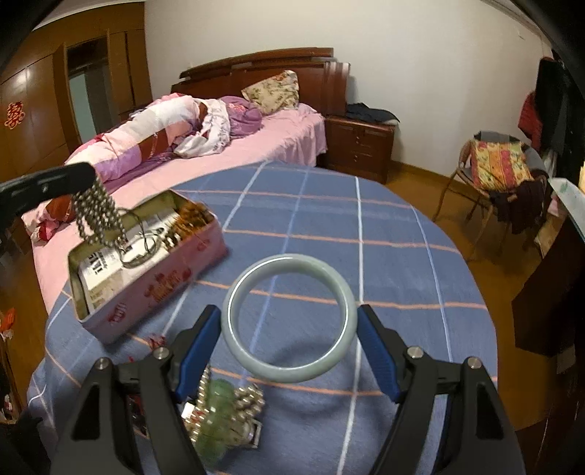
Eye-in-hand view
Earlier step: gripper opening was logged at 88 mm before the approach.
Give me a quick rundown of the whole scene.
A bedroom with a table in the foreground covered by a blue cloth with pale stripes, holding a pink box and a small pile of jewellery-like items. Black gripper parts are in front, with a pale round ring between the lower jaws and a beaded-looking piece at the upper left. Behind are a bed with a dark wooden headboard, a wooden bedside cabinet, and a chair on the right.

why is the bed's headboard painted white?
It isn't white, the headboard is dark brown wood.

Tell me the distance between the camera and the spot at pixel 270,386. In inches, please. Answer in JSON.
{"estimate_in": 6.1}

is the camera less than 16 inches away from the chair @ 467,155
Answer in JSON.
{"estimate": false}

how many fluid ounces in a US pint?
16 US fluid ounces

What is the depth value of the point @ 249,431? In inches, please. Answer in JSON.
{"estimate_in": 4.7}

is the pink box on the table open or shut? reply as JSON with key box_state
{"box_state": "open"}

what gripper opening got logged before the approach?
It was logged at 88 mm.

